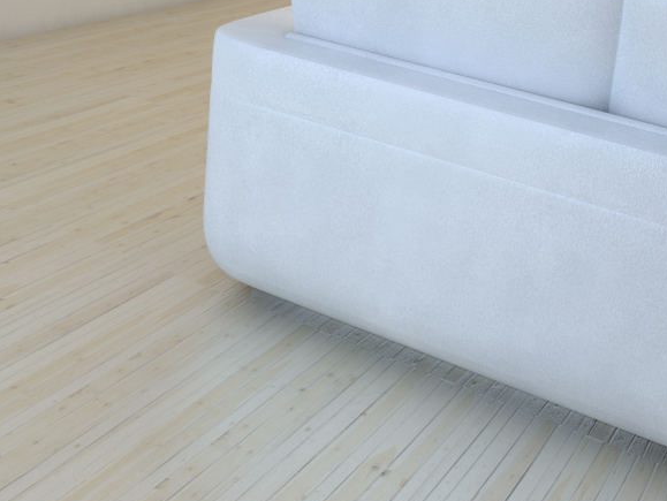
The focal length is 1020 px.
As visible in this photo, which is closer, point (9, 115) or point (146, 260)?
point (146, 260)

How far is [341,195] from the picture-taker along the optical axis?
1912mm

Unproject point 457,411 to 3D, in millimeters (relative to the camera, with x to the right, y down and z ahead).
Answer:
(232, 300, 1901)

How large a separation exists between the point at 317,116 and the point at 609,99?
52cm

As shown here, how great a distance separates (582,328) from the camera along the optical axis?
1.75m

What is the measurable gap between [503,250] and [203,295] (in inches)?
28.4

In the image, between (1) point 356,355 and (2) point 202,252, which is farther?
(2) point 202,252

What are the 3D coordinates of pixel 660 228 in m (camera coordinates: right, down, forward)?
(0.52, -0.03, 1.62)

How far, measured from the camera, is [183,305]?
2.15 meters

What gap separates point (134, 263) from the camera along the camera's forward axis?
2.30 meters

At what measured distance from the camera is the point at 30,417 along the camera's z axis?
1.75 metres

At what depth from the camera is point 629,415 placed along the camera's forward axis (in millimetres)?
1769

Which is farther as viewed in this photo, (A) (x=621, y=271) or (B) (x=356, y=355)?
(B) (x=356, y=355)

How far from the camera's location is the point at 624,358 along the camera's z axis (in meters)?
1.73

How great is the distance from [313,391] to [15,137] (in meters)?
1.45

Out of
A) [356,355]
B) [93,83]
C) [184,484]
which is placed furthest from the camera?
[93,83]

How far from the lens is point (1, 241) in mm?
2327

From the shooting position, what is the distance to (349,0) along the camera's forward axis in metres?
1.89

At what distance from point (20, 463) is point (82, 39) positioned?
8.53ft

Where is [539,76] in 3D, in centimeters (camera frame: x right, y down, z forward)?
(36, -30, 177)

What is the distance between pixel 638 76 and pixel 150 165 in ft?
5.06

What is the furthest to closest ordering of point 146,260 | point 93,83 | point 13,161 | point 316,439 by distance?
point 93,83 > point 13,161 > point 146,260 > point 316,439

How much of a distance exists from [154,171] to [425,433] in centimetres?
130
